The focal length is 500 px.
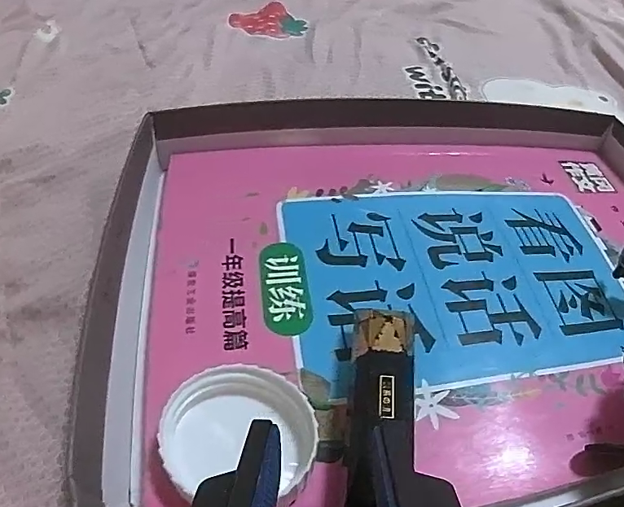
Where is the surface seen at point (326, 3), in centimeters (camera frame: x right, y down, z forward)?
(1.2, -24.8, 45.5)

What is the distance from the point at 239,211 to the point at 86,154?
10.8 cm

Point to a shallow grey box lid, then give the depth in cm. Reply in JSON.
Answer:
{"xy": [128, 204], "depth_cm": 21.9}

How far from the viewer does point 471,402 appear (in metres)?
0.174

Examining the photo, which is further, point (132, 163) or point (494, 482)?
point (132, 163)

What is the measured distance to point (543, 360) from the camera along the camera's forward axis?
18.8 cm

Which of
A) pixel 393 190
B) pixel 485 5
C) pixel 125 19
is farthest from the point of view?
pixel 485 5

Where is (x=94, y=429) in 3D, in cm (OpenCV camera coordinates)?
(-7.0, 5.5, 14.3)

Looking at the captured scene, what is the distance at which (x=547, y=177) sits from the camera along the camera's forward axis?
283 millimetres

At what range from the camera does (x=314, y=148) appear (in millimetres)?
286

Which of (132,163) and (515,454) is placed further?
(132,163)

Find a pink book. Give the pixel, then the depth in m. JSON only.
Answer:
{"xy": [226, 204], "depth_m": 0.249}

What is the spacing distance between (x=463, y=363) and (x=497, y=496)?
5.5 cm

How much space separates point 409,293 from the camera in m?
0.211

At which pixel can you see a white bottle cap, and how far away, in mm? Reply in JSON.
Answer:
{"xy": [226, 432], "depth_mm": 153}

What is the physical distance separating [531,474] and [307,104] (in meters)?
0.216

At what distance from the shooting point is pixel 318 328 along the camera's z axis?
198 mm

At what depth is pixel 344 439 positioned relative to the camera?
0.164m

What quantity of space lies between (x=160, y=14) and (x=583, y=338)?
44.2 centimetres

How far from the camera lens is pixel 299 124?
0.918 feet
